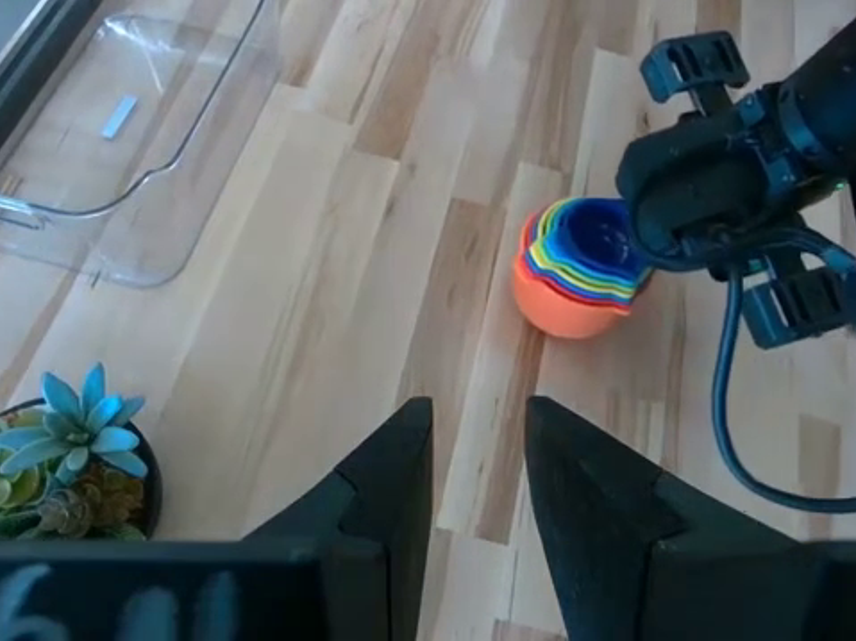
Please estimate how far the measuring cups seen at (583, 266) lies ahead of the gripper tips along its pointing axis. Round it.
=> Around 23 cm forward.
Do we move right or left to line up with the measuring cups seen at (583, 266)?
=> For the measuring cups seen at (583, 266), it's right.
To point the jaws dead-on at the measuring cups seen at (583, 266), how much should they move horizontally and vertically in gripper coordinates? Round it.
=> It's 8 cm right and 3 cm down.
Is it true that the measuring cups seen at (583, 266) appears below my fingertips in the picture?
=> No.
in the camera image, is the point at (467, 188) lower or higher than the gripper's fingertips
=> In the camera image, the point at (467, 188) appears higher than the gripper's fingertips.
